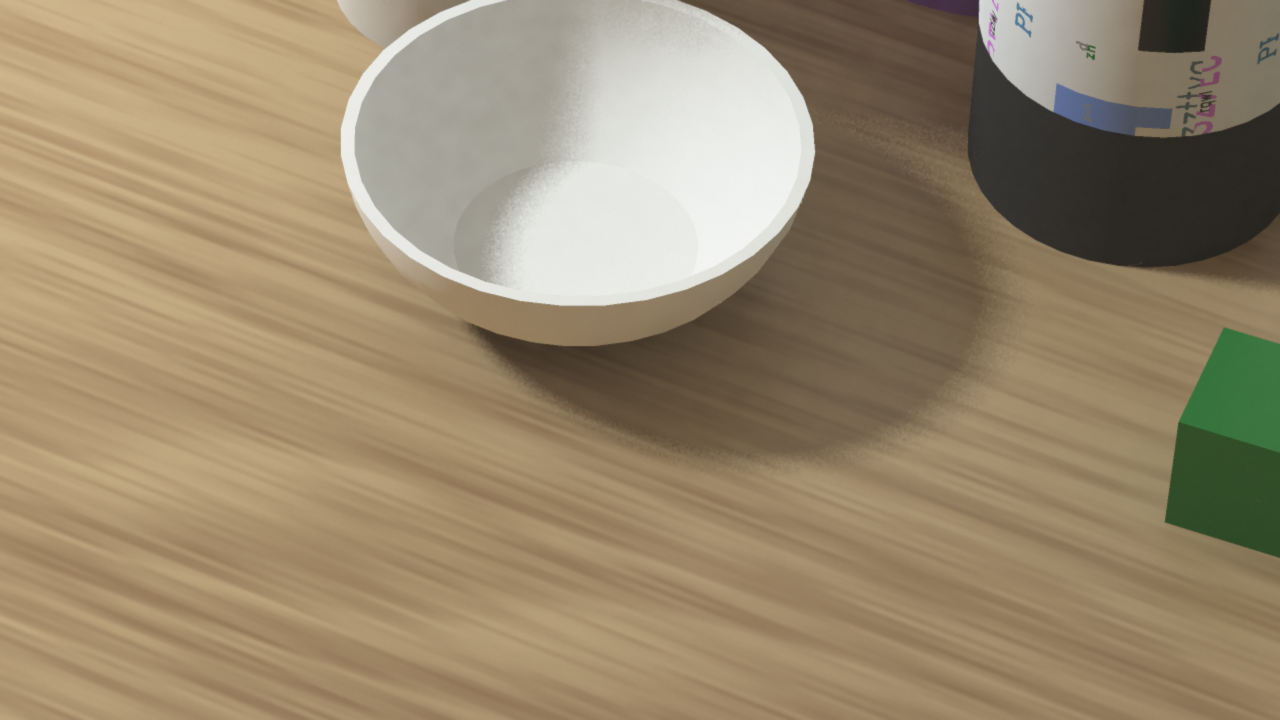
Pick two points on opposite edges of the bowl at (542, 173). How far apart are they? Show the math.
Real size ≈ 10.2 cm
Edge pixels: (345, 173), (810, 173)
Apparent size = 810 - 345 = 465 px
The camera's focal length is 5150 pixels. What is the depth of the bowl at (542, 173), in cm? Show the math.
Distance = focal length × real size / apparent size = 5150 × 10.2 / 465 = 113.0 cm
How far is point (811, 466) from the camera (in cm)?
111.7
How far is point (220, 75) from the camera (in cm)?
120.2
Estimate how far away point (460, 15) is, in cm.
116.5
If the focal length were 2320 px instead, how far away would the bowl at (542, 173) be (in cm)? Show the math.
Distance = focal length × real size / apparent size = 2320 × 10.2 / 465 = 50.9 cm
